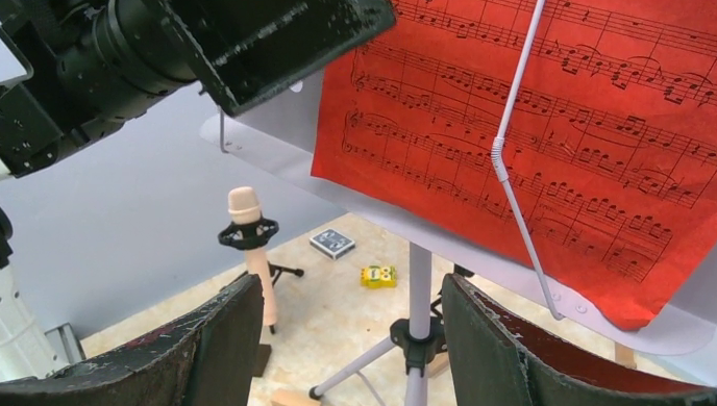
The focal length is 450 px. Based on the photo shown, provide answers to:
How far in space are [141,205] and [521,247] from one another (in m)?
0.808

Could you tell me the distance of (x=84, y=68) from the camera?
0.843ft

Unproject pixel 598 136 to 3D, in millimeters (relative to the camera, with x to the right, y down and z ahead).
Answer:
(108, -30, 201)

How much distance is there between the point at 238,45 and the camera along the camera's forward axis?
0.199 m

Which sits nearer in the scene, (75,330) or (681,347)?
(681,347)

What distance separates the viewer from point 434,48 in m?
0.235

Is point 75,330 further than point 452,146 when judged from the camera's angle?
Yes

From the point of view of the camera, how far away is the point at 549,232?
0.778 feet

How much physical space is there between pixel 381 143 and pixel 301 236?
834mm

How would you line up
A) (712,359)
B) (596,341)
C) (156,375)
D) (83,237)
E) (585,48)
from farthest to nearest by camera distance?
1. (83,237)
2. (596,341)
3. (712,359)
4. (585,48)
5. (156,375)

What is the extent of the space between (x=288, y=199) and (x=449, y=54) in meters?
0.891

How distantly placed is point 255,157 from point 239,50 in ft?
0.558

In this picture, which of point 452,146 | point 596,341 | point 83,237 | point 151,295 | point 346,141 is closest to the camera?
point 452,146

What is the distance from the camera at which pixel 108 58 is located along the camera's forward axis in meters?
0.245

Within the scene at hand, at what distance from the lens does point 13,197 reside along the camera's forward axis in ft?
2.405

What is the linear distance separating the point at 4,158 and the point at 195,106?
23.55 inches

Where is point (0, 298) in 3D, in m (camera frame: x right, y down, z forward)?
(-0.387, 0.103, 0.482)

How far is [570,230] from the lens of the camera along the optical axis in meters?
0.230

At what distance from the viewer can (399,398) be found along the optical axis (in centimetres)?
68.1

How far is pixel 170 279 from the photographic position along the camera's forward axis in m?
0.972

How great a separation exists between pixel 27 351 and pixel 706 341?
63.4cm

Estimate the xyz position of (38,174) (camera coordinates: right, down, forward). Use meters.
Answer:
(-0.527, -0.047, 0.742)

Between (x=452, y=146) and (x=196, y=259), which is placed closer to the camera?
(x=452, y=146)
